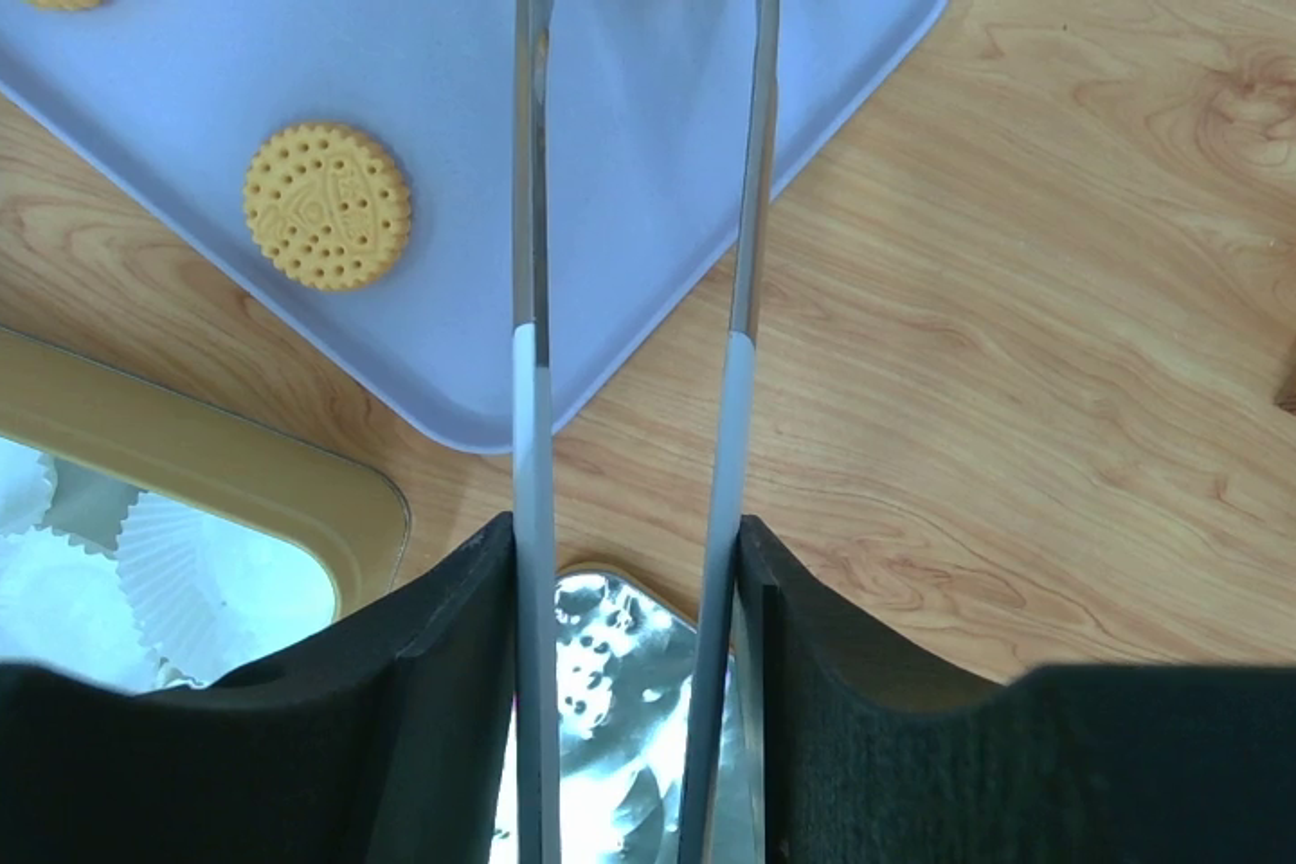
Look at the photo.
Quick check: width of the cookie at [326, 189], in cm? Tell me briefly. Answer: About 4.8 centimeters.
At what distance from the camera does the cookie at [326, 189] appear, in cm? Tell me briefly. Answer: I'd say 22.5 centimeters.
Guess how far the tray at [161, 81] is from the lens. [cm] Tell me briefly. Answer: That's 22.6 centimeters.
